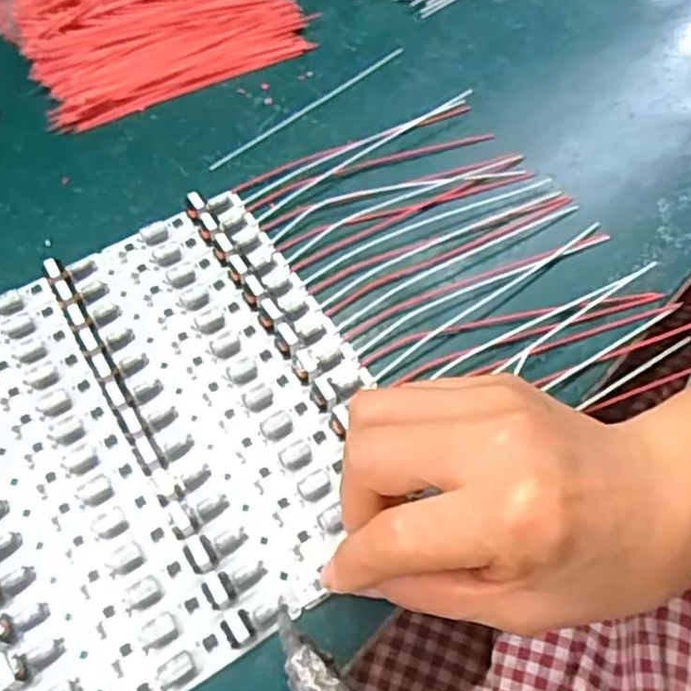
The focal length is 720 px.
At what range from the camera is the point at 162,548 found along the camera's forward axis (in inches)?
11.04

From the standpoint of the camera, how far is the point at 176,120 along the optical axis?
0.39 meters

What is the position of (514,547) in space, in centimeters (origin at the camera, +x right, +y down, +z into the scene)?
(4.8, 5.7, 21.2)

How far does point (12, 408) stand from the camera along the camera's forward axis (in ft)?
1.00

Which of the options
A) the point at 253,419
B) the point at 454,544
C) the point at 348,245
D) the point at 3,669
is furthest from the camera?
the point at 348,245

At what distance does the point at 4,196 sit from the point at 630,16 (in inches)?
14.97

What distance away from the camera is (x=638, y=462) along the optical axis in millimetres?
242

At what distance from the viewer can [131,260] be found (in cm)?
34.3

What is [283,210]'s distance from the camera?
1.182ft

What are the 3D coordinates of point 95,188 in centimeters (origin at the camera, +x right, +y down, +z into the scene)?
(-13.1, -8.3, 36.5)

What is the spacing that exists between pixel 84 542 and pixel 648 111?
0.36 meters

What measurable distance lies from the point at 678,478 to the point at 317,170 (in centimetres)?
22.4

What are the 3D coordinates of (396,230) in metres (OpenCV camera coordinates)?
(0.025, -0.058, 0.356)

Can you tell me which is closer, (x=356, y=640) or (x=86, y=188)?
(x=356, y=640)

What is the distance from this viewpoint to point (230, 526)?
0.936 ft

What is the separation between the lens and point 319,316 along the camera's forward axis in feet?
1.08

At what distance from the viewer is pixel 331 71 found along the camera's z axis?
1.346ft

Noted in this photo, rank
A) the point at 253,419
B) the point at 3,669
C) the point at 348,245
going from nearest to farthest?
the point at 3,669, the point at 253,419, the point at 348,245

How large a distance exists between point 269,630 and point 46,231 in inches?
8.61

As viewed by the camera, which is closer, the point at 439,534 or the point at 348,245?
the point at 439,534

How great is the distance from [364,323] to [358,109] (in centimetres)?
13.7

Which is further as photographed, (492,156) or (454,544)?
(492,156)

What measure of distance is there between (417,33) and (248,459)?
28.5 cm
